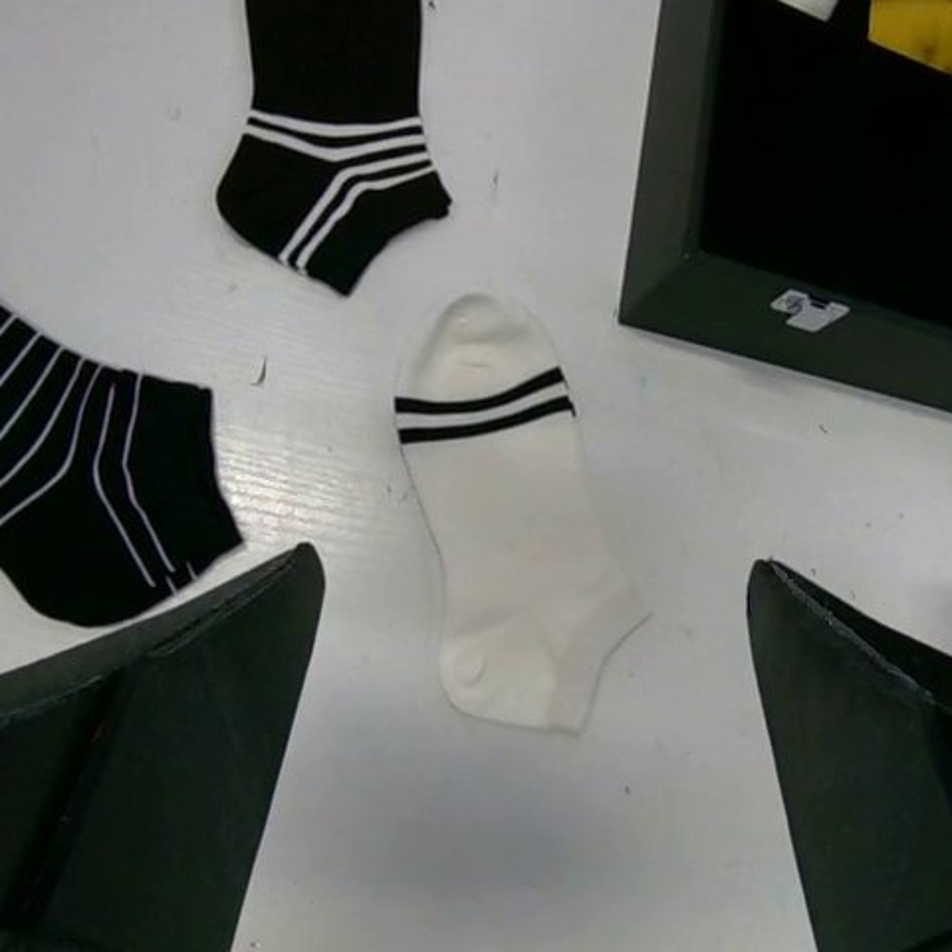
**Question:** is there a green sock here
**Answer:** No

